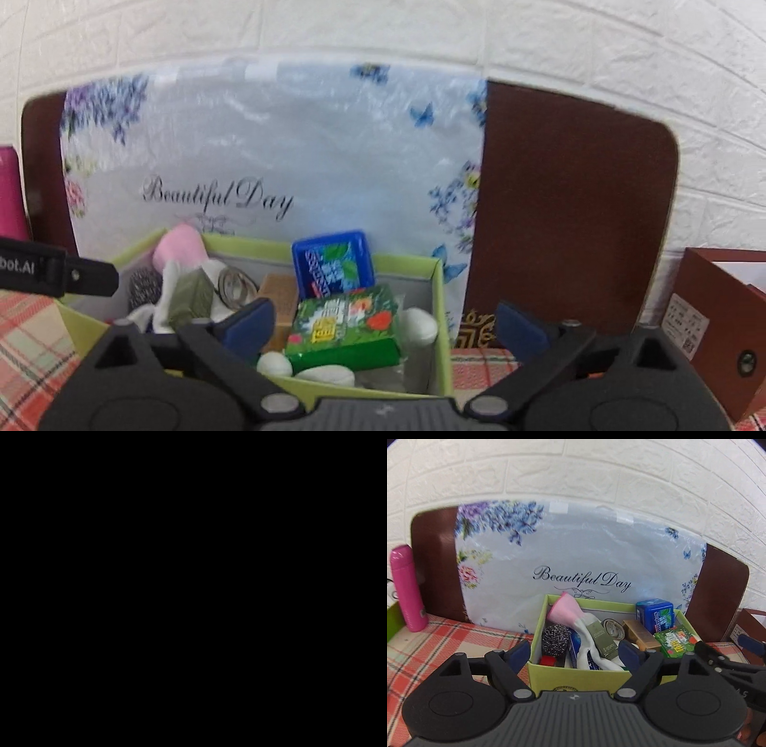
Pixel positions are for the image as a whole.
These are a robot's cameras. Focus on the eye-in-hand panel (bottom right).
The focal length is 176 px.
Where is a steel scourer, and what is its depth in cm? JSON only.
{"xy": [555, 639], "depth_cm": 24.5}
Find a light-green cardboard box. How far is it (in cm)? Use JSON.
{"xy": [576, 678], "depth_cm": 18.7}
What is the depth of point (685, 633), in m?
0.240
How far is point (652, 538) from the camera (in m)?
0.262
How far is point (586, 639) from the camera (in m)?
0.241
